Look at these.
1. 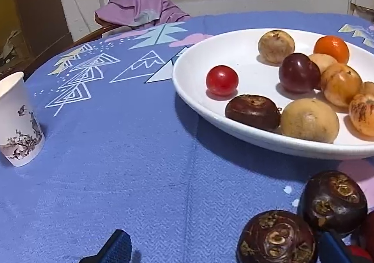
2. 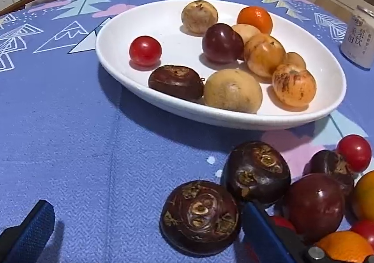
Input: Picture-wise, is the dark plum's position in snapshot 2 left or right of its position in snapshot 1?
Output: Left
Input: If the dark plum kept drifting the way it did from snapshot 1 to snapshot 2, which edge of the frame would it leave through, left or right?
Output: Left
